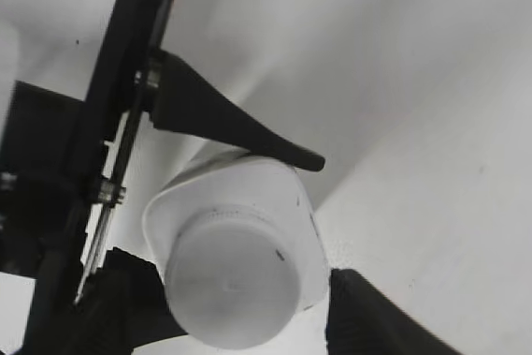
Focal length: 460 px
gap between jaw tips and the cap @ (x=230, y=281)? approx 0.8 centimeters
